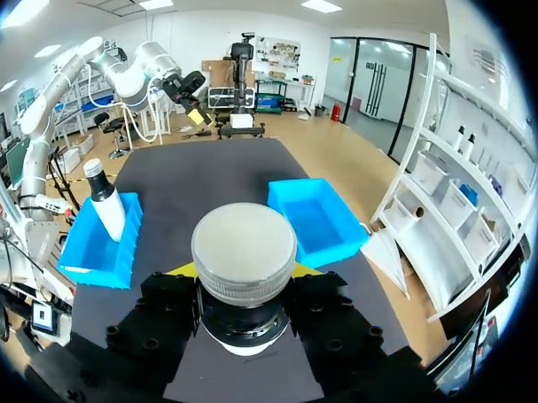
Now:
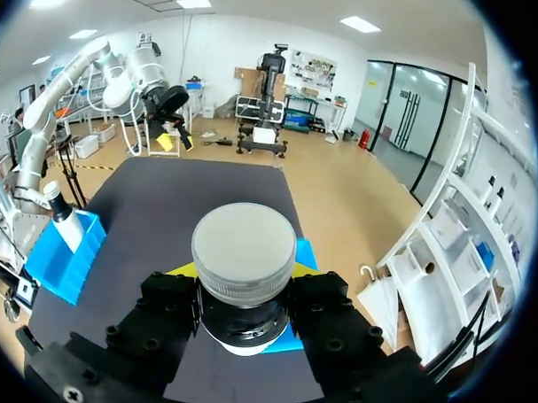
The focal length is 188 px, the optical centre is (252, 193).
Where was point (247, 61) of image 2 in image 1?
[213, 53]
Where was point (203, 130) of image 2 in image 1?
[180, 125]
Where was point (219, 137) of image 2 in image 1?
[197, 129]
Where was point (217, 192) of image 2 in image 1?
[232, 162]
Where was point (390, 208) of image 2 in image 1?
[371, 171]
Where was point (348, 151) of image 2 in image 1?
[322, 125]
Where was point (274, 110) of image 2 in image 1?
[246, 96]
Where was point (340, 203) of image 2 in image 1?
[324, 172]
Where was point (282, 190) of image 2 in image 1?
[286, 156]
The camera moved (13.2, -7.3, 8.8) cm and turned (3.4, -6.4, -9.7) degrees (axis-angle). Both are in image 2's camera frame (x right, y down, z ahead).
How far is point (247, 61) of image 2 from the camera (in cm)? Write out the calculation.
In image 1: (213, 53)
Lens distortion: too large to triangulate
Depth by eye ≈ 337.3 cm
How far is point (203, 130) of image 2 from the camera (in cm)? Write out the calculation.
In image 1: (180, 125)
Lens distortion: too large to triangulate
Depth by eye ≈ 309.4 cm
